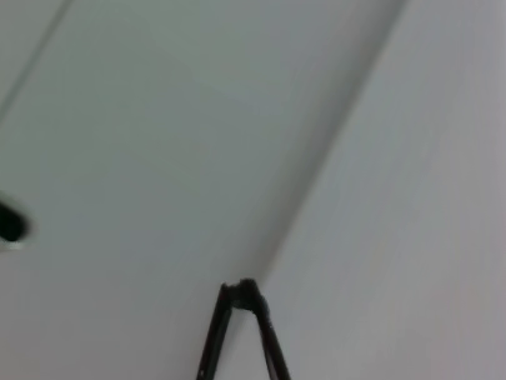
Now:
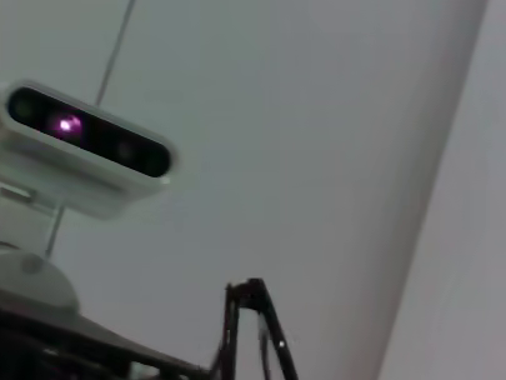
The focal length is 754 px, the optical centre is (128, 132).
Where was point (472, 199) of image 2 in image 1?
[296, 275]
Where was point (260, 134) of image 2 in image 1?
[126, 183]
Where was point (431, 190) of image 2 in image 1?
[264, 261]
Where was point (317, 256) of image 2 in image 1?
[155, 302]
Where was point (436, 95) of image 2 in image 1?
[283, 179]
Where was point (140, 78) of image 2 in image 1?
[27, 111]
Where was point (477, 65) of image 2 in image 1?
[321, 160]
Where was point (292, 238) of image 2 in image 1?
[137, 282]
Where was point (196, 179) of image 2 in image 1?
[61, 213]
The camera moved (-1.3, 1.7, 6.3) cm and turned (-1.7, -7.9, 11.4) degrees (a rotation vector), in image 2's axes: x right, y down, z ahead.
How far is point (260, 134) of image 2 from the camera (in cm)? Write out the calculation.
In image 1: (126, 183)
Lens distortion: small
Without the rotation = (126, 183) rotated by (1.7, 7.9, -11.4) degrees = (238, 150)
Disparity in x = 238 - 260 = -22 px
Pixels from centre = 238 - 128 = 110 px
Depth = (focal length × move right - pixels from centre × move ahead) / disparity = (754 × (-1.3) - 110 × 6.3) / (-22) = (-980.2 - 693) / (-22) = -1673.2 / (-22) = 76.1 cm
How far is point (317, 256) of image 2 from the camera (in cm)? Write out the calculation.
In image 1: (155, 302)
Lens distortion: small
Without the rotation = (155, 302) rotated by (1.7, 7.9, -11.4) degrees = (291, 262)
Disparity in x = 291 - 317 = -26 px
Pixels from centre = 291 - 128 = 163 px
Depth = (focal length × move right - pixels from centre × move ahead) / disparity = (754 × (-1.3) - 163 × 6.3) / (-26) = (-980.2 - 1026.9) / (-26) = -2007.1 / (-26) = 77.2 cm
